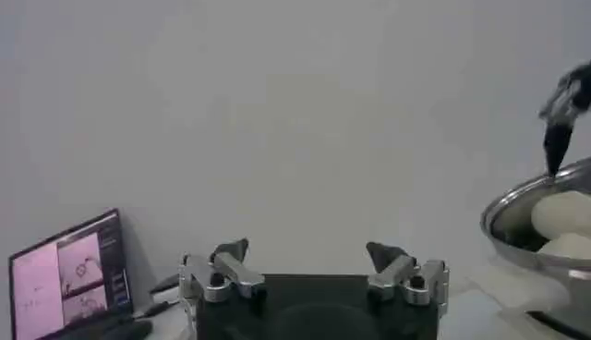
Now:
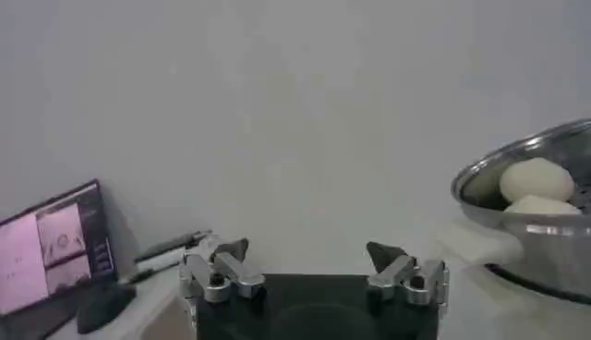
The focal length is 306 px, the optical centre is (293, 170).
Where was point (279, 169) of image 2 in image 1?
[297, 200]
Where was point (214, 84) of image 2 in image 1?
[233, 116]
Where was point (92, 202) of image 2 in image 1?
[112, 232]
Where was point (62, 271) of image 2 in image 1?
[78, 301]
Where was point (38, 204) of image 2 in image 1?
[59, 233]
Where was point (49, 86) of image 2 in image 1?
[77, 119]
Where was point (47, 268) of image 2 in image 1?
[64, 298]
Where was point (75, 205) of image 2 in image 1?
[95, 234]
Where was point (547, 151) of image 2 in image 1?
[582, 184]
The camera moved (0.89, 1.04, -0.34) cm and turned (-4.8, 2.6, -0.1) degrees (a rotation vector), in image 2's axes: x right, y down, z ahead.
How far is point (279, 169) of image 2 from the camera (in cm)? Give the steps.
Same point in image 1: (297, 200)
Lens distortion: small
Without the rotation = (297, 200) rotated by (4.8, -2.6, 0.1) degrees = (283, 174)
Shift in y = 174 - 169 = 5 px, too small to triangulate
Estimated depth ≈ 68.9 cm
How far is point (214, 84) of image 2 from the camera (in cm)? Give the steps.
Same point in image 1: (233, 116)
Lens distortion: small
Without the rotation = (233, 116) rotated by (4.8, -2.6, 0.1) degrees = (217, 88)
Shift in y = 88 - 84 = 4 px, too small to triangulate
Estimated depth ≈ 68.4 cm
